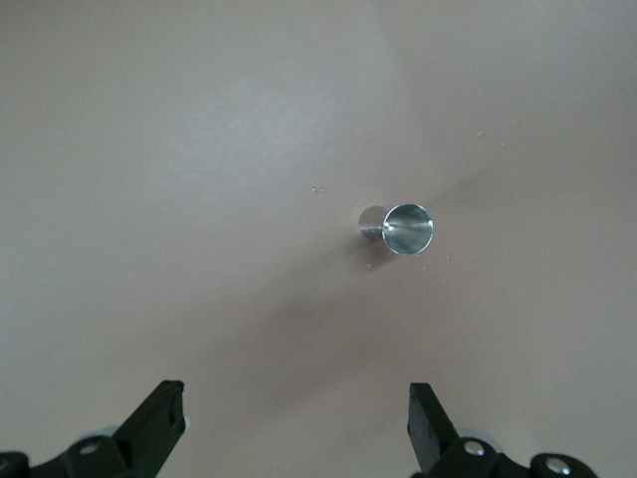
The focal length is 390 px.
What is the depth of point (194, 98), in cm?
41.2
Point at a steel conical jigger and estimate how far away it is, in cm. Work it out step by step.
Position in the image: (405, 226)
Endpoints: (395, 206), (395, 253)
Apparent span = 253 − 206 = 47 px
Actual span ≈ 4.6 cm
Depth = focal length × actual span ÷ apparent span = 390 × 4.6 ÷ 47 = 38.2 cm
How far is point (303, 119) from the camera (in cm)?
43.1
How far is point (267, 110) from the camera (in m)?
0.424
